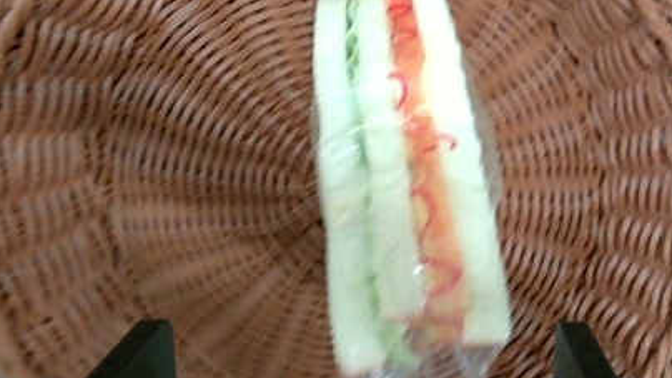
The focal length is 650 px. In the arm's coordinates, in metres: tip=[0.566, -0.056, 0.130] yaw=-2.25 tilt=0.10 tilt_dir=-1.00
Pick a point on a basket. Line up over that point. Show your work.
Basket: at (133, 182)
Going straight down, the gripper lands at: (370, 324)
Error right in the image ~ -0.107 m
Error up in the image ~ 0.021 m
Image right, in the arm's axes = (cos(yaw), sin(yaw)) = (cos(-2.25), sin(-2.25)) = (-0.628, -0.778)
Image up, in the arm's axes = (-sin(yaw), cos(yaw)) = (0.778, -0.628)
Move = error right * image right + error up * image up = -0.107 * (-0.628, -0.778) + 0.021 * (0.778, -0.628) = (0.084, 0.070) m
Goal = tip + move = (0.566, -0.056) + (0.084, 0.070) = (0.650, 0.014) m
Distance to move = sqrt(0.084**2 + 0.070**2) = 0.109 m
Lined up before moving (within 0.02 m)? 0.109 >= 0.02, so no
